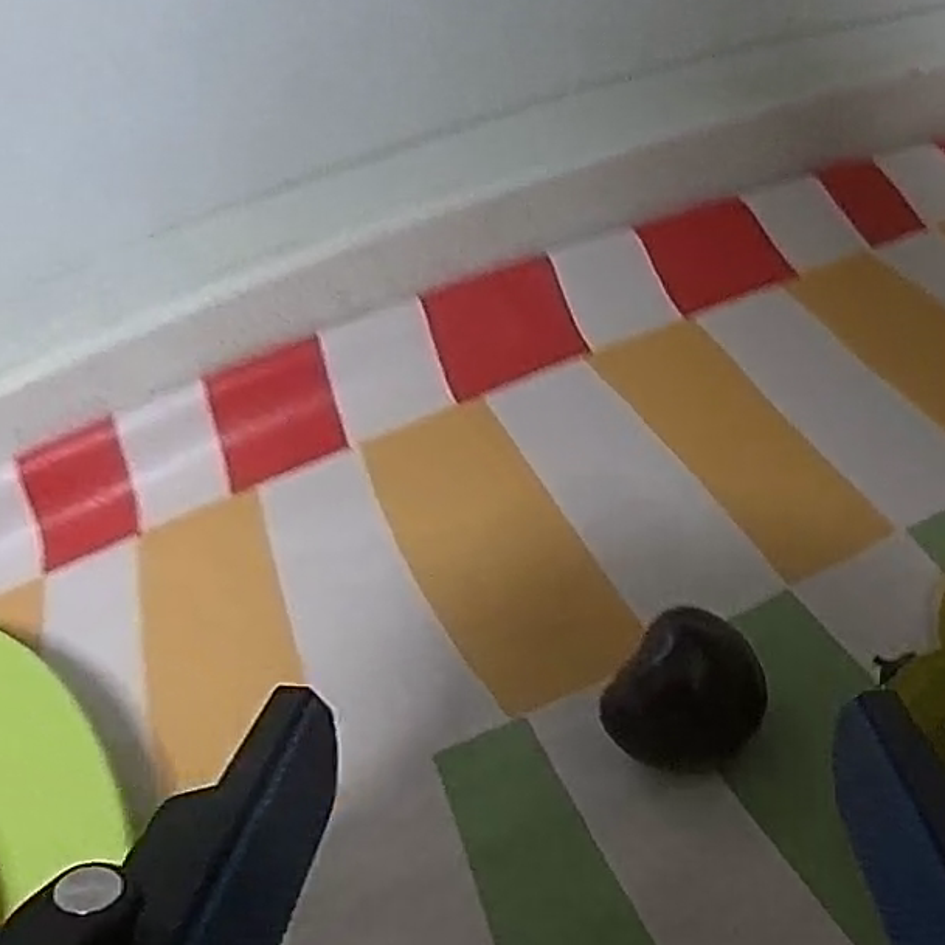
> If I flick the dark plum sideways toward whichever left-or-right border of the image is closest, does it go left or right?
right
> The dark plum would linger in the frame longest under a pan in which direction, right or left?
right
